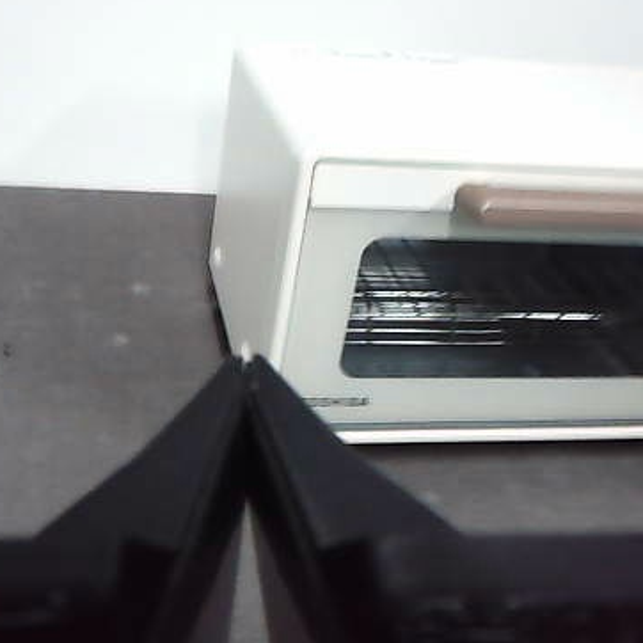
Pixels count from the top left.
Is the oven at column 515, row 246 on the left or right of the gripper as seen in the photo? right
what's the forward distance to the oven at column 515, row 246 from the fingertips along the tool axis
Roughly is fine. 289 millimeters
